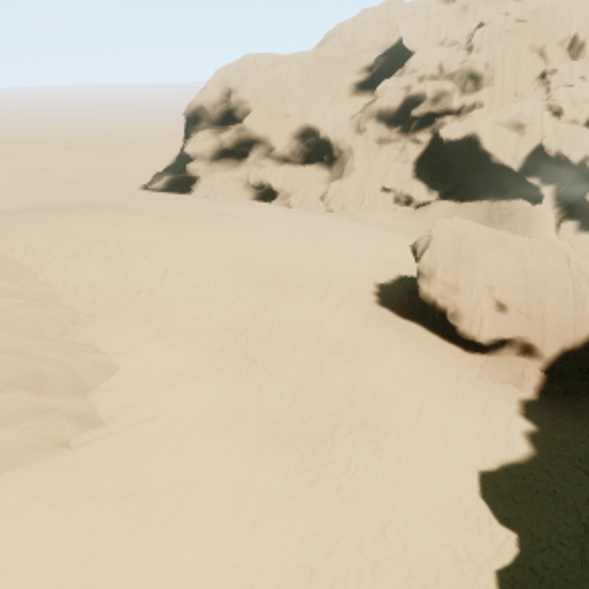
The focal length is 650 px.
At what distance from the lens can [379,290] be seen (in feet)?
107

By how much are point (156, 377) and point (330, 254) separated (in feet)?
58.6

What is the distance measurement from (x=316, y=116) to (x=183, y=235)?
41.5 m

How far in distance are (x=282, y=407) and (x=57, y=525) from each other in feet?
28.7

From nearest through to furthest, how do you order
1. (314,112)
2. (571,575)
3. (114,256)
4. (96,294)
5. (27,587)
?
1. (27,587)
2. (571,575)
3. (96,294)
4. (114,256)
5. (314,112)

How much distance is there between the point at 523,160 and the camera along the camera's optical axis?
5423 centimetres

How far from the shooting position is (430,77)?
65.7 m

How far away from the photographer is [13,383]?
55.3 ft

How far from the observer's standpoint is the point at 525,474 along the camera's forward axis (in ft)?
63.6

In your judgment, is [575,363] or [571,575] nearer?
[571,575]

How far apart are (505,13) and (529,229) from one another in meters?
29.5

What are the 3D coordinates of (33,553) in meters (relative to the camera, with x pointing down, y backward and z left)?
(4.86, -12.78, 4.70)

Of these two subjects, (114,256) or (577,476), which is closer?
(577,476)

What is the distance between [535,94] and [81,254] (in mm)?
47961

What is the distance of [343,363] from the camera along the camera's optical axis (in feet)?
79.3

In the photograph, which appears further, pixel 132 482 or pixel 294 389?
pixel 294 389

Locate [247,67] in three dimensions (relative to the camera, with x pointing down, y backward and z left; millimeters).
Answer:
(-27215, -84475, 4733)

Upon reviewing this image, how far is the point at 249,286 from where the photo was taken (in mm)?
29975

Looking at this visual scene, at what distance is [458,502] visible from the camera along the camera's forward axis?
1788 centimetres

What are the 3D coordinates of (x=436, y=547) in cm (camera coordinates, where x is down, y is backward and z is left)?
(670, -1623, -375)

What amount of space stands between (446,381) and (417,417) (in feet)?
10.9

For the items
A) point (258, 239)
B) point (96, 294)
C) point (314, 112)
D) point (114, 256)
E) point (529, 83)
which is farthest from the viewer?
point (314, 112)

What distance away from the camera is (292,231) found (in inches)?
1646
